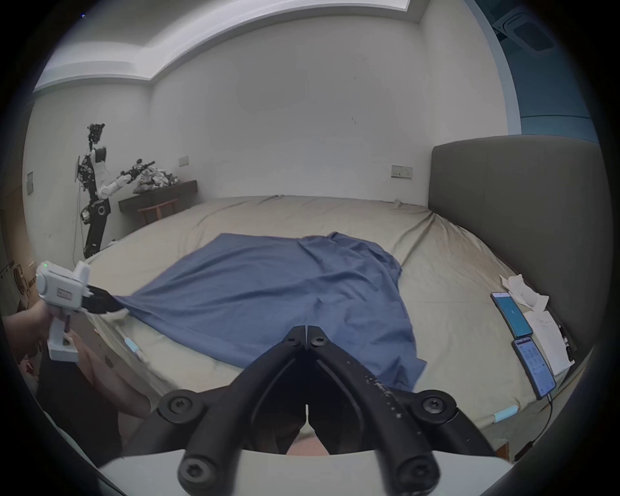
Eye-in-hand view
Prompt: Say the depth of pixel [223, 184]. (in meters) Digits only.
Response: 1.624

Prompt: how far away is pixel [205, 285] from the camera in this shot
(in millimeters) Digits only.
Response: 405

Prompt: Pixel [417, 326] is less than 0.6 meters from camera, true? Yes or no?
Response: Yes

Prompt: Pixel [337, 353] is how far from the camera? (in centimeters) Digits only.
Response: 7.5

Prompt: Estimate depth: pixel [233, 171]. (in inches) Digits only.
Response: 60.8

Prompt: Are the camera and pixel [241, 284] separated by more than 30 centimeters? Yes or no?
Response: Yes

